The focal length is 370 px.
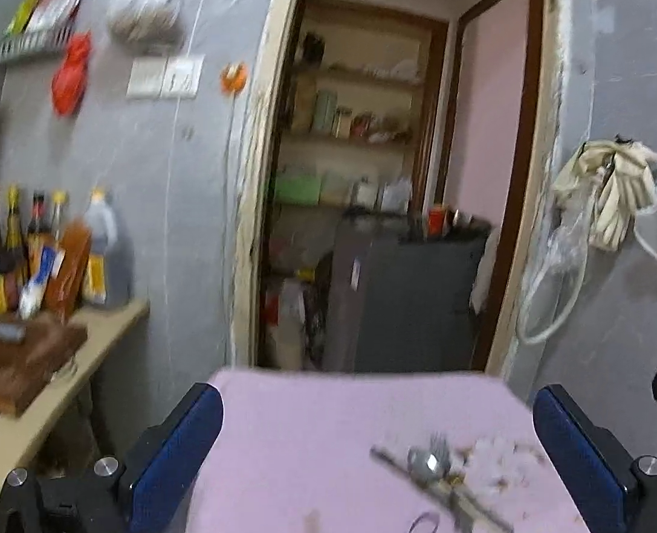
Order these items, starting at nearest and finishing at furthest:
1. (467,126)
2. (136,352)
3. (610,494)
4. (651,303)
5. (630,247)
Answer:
(610,494) < (651,303) < (630,247) < (136,352) < (467,126)

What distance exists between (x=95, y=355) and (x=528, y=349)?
103.5 cm

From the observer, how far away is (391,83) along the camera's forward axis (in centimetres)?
190.8

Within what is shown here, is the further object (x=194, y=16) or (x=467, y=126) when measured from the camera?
(x=467, y=126)

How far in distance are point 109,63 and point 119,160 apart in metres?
0.237

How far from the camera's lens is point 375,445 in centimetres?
44.0

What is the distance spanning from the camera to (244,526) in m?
0.296

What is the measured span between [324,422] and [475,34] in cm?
186.2

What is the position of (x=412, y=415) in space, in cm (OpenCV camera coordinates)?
(11.9, 21.9, 50.5)

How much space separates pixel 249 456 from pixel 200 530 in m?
0.122

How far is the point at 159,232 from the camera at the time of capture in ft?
2.502

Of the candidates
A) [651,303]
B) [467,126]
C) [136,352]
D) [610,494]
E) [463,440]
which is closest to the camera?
[610,494]

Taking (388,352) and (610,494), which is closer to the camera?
(610,494)

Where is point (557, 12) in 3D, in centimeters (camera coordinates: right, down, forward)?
(58.9, -71.4, 69.3)

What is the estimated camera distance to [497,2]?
4.110ft

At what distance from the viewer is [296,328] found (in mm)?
1765

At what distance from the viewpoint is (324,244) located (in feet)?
6.735

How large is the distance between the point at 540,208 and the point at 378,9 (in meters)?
1.590

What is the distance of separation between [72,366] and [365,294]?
92.0 cm

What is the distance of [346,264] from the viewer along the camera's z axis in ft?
4.721

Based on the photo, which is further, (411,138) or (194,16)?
(411,138)

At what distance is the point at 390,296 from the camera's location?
123.3 centimetres

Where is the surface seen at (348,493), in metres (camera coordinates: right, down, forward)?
(0.015, 0.249, 0.355)
